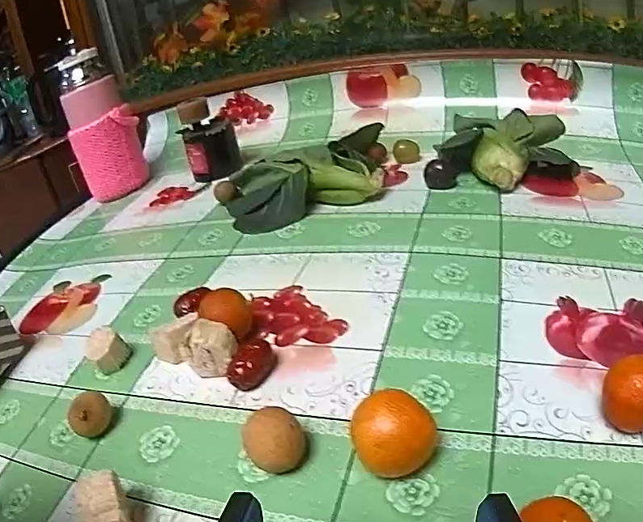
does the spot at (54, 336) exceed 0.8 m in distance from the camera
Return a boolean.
False

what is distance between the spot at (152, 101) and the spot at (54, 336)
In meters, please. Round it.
1.23

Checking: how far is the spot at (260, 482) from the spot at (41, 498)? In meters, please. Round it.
0.12

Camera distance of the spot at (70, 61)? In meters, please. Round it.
0.50

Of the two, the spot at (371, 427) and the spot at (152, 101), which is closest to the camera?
spot at (371, 427)

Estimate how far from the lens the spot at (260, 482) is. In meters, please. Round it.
0.19

